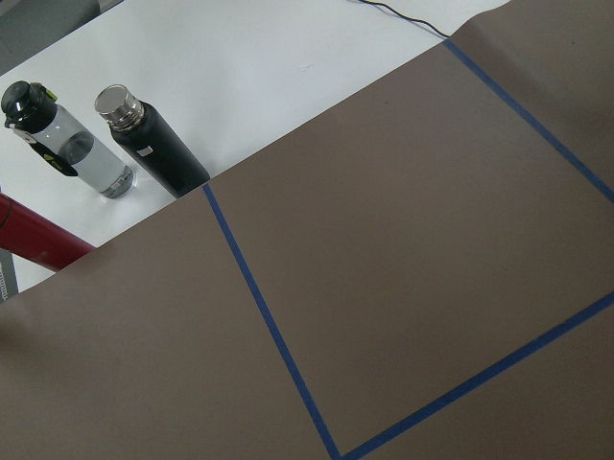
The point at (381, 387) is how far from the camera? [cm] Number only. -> 47.0
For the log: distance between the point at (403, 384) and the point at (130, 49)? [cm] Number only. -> 89.9
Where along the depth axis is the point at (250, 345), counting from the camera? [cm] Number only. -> 52.5
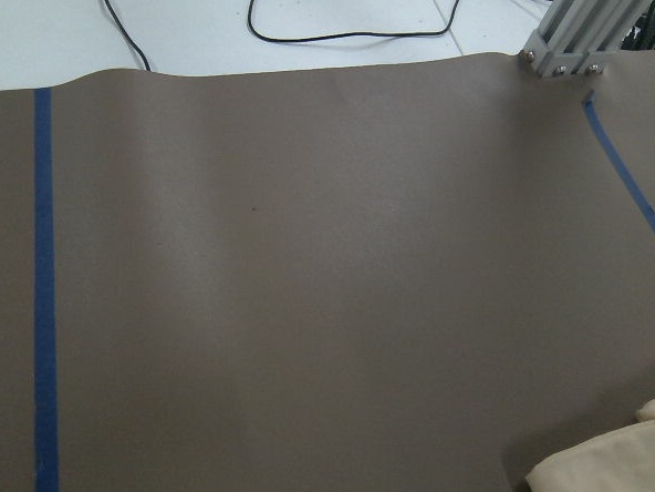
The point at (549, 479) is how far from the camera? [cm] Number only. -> 25.7
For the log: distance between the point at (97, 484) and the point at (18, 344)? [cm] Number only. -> 8.3
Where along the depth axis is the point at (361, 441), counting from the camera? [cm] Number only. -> 26.1
